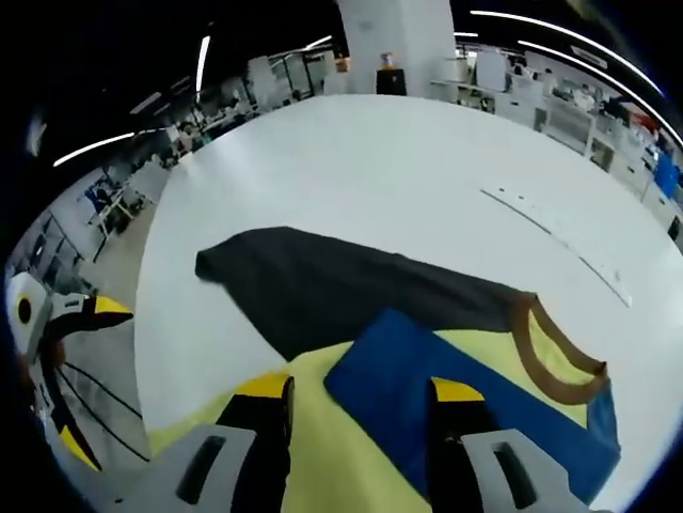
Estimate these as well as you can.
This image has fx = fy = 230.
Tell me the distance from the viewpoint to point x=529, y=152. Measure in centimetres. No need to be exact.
37 cm

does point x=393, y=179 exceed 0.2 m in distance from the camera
yes

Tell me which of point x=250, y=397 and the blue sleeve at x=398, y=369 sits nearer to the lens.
point x=250, y=397

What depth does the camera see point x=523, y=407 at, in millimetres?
116 mm

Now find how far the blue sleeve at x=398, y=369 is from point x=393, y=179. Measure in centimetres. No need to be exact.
29 cm

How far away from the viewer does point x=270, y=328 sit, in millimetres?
205 mm

